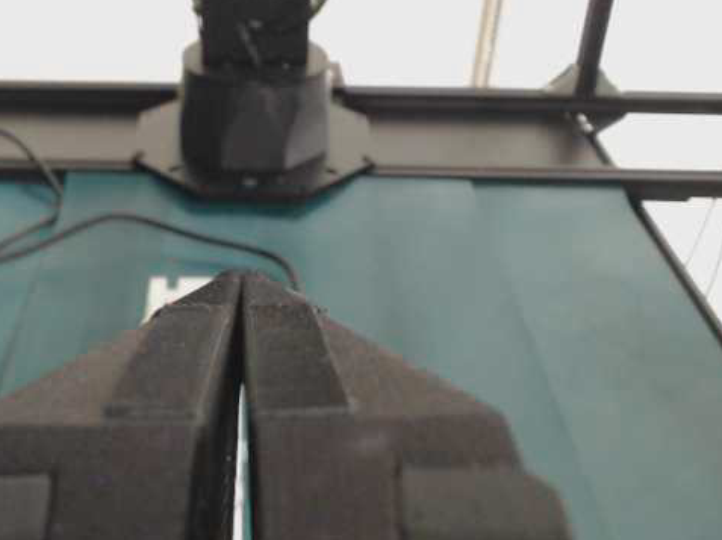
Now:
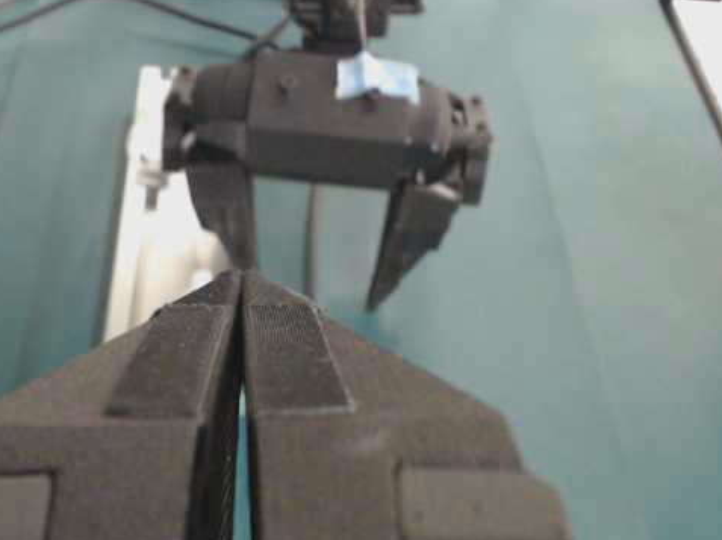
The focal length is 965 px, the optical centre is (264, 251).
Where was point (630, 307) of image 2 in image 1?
[634, 475]
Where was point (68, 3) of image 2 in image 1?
[82, 231]
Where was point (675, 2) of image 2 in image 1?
[645, 204]
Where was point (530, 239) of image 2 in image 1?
[529, 417]
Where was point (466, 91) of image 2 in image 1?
[456, 288]
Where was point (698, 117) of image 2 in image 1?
[679, 300]
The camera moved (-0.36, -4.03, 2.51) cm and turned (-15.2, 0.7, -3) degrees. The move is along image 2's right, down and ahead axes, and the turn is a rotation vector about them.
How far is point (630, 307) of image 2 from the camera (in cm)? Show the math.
Match in image 1: (634, 475)
Lens distortion: small
Without the rotation = (634, 475) rotated by (15.2, -0.7, 3) degrees = (605, 233)
Shift in y = 233 − 307 = -74 px
Pixels from centre = 233 − 251 = -18 px
Depth = (focal length × move down − pixels from centre × move ahead) ÷ shift = (965 × (-4.03) − (-18) × 2.51) ÷ (-74) = (-3888.95 − (-45.18)) ÷ (-74) = -3843.77 ÷ (-74) = 51.9 cm
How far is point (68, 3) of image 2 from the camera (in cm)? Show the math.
Match in image 1: (82, 231)
Lens distortion: small
Without the rotation = (82, 231) rotated by (15.2, -0.7, 3) degrees = (70, -44)
Shift in y = -44 − 3 = -47 px
Pixels from centre = -44 − 251 = -295 px
Depth = (focal length × move down − pixels from centre × move ahead) ÷ shift = (965 × (-4.03) − (-295) × 2.51) ÷ (-47) = (-3888.95 − (-740.45)) ÷ (-47) = -3148.5 ÷ (-47) = 67.0 cm
